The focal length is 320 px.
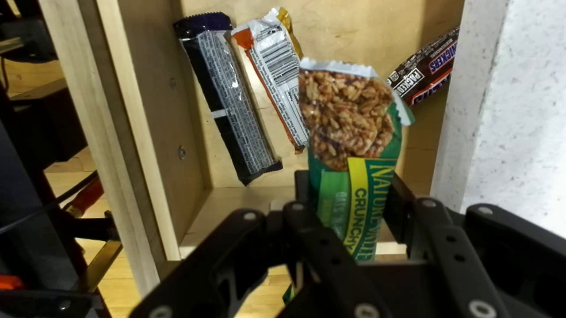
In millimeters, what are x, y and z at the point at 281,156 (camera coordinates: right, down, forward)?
(-4, 1, 327)

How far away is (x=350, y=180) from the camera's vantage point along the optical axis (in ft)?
0.45

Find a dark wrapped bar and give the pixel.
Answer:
(232, 97)

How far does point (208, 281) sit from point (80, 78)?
0.521ft

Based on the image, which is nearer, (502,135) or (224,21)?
(502,135)

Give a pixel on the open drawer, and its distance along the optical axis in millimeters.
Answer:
(154, 88), 228 millimeters

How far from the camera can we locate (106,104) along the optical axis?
0.630 ft

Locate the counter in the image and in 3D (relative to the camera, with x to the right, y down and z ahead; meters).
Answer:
(522,110), at (0.105, -0.020, 0.143)

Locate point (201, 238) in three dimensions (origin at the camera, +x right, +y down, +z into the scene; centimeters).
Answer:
(-7.2, 7.0, 27.3)

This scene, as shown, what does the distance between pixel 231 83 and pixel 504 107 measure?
198 mm

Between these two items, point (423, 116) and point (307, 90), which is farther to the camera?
point (423, 116)

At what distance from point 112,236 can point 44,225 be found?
0.252 ft

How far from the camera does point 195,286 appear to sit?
0.276 ft

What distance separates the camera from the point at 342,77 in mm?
133

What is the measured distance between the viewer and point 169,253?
0.869ft

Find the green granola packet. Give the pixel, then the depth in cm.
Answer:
(349,119), 13.4 cm

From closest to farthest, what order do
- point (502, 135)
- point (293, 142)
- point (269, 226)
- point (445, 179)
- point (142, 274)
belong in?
point (269, 226) < point (502, 135) < point (445, 179) < point (142, 274) < point (293, 142)

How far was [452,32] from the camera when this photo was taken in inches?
9.94

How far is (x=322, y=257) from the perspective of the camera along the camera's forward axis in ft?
0.29

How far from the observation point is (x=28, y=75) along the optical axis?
2.610 ft

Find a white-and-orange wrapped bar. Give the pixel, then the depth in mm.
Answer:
(278, 66), 261 mm

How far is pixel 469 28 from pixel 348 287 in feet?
0.46
